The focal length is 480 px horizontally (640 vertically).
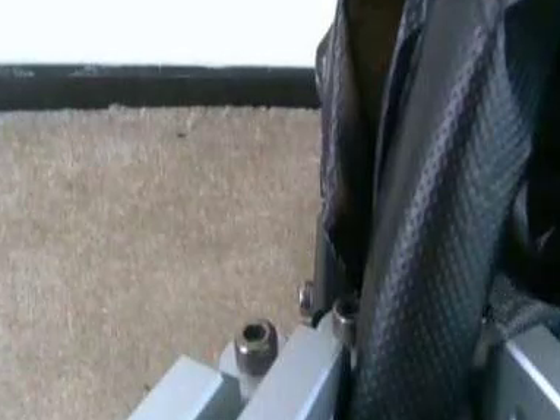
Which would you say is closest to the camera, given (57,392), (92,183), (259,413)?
(259,413)

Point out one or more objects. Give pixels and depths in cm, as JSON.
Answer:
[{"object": "dark baseboard", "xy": [94, 88], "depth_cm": 55.3}]

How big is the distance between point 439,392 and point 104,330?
1.537ft

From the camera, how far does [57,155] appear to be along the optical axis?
55.2cm

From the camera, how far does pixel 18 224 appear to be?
522 mm

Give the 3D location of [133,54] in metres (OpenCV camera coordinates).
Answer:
(-0.155, -0.125, 0.527)

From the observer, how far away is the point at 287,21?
0.51 meters

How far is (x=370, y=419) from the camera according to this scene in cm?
7.9

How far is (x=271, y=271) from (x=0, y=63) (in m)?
0.32

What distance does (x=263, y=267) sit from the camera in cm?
53.4

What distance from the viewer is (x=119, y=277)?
514 millimetres

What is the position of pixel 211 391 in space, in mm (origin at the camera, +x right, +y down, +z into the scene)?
(-11, 22, 81)

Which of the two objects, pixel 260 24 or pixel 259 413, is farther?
pixel 260 24

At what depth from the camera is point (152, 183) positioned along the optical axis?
0.55 m

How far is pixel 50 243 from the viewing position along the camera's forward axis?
1.703ft

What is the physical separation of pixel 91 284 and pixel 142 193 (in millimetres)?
89

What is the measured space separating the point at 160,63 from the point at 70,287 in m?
0.20

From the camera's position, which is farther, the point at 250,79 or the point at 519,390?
the point at 250,79
